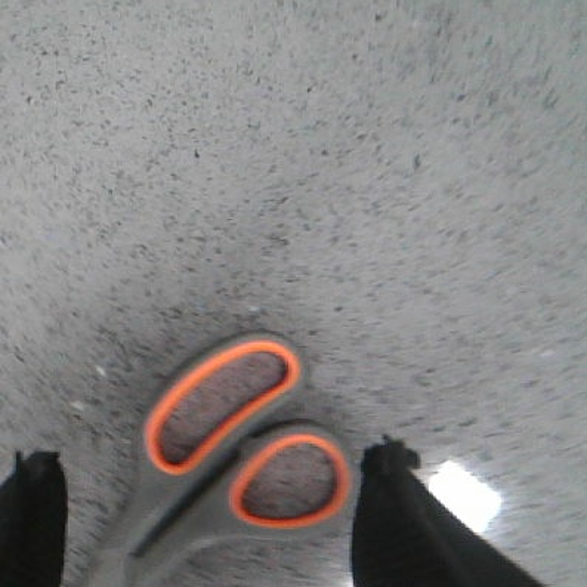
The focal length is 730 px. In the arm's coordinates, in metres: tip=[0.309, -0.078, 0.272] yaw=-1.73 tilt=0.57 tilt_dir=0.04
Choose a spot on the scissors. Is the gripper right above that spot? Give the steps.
Scissors: pixel (222, 457)
Going straight down, the gripper lands at: (251, 476)
Offset right in the picture ~ -0.011 m
Offset up in the picture ~ 0.006 m
Picture right, in the arm's axes = (cos(yaw), sin(yaw)) = (cos(-1.73), sin(-1.73)) = (-0.159, -0.987)
Picture up, in the arm's axes = (-sin(yaw), cos(yaw)) = (0.987, -0.159)
Move = offset right * picture right + offset up * picture up = -0.011 * (-0.159, -0.987) + 0.006 * (0.987, -0.159) = (0.008, 0.010) m
New position = tip + move = (0.309, -0.078) + (0.008, 0.010) = (0.317, -0.068) m
Length of the move = sqrt(0.008**2 + 0.010**2) = 0.013 m
Lined up (within 0.02 m)? 0.013 < 0.02, so yes
